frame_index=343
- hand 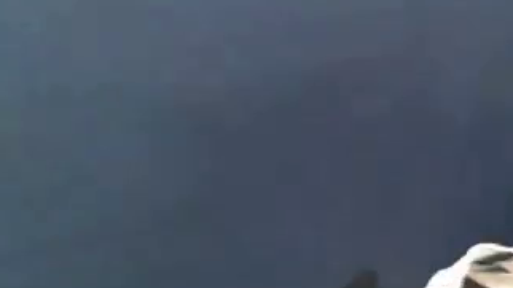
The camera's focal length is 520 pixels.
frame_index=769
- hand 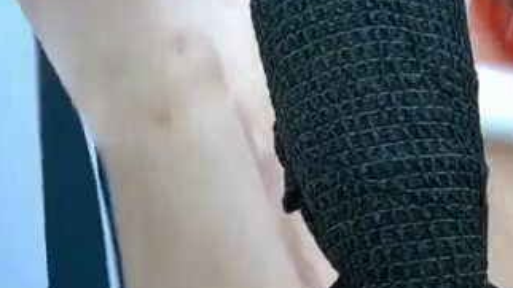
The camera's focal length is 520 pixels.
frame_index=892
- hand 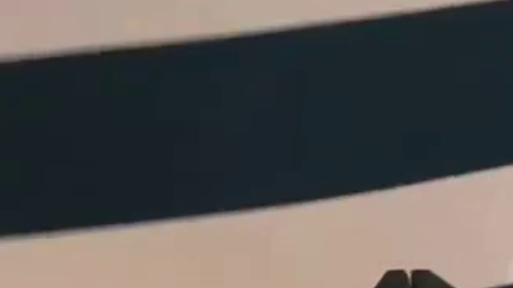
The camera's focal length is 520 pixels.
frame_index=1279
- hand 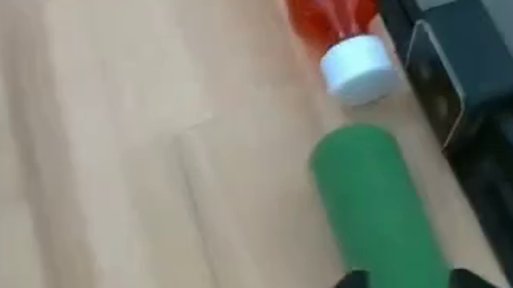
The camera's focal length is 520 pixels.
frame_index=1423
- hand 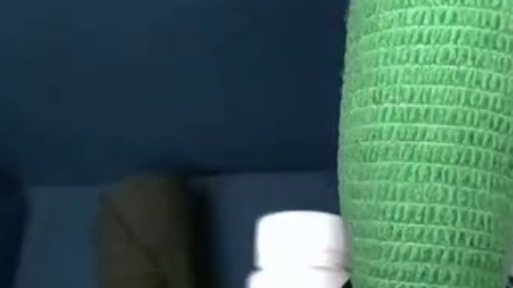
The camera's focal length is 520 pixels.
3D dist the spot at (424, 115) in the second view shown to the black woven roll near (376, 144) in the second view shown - 0.01 metres
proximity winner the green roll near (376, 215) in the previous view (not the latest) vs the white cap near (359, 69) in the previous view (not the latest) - The green roll
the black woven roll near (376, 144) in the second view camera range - 0.08 metres
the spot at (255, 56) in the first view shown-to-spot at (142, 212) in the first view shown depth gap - 0.02 metres
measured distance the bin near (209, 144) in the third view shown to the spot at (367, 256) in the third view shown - 0.07 metres
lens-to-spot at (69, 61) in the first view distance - 0.12 metres
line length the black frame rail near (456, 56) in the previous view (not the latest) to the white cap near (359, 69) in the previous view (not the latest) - 0.05 metres
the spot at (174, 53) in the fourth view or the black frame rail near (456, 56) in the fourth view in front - The black frame rail near (456, 56) in the fourth view
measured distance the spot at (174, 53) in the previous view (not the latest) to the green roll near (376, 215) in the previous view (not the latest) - 0.13 metres
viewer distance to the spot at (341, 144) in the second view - 0.08 metres
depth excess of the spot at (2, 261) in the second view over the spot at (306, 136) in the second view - 0.10 metres
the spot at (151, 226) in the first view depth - 0.15 metres
